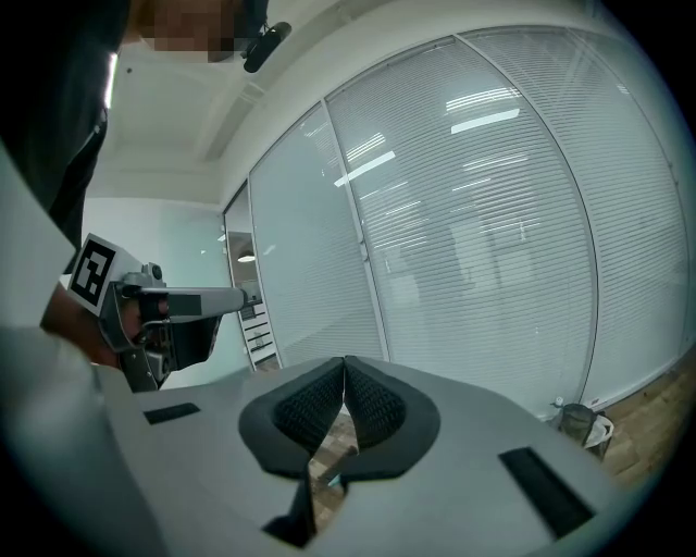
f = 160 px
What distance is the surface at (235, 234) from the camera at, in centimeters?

204.5 centimeters from the camera.

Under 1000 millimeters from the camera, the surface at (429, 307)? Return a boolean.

true

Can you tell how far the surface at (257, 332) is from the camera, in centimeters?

The camera is 232.9 centimeters from the surface at (257, 332).

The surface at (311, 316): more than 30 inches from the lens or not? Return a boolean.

true

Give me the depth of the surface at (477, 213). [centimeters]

55.4 centimeters from the camera.

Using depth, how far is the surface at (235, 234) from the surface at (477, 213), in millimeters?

It's about 2636 millimeters.

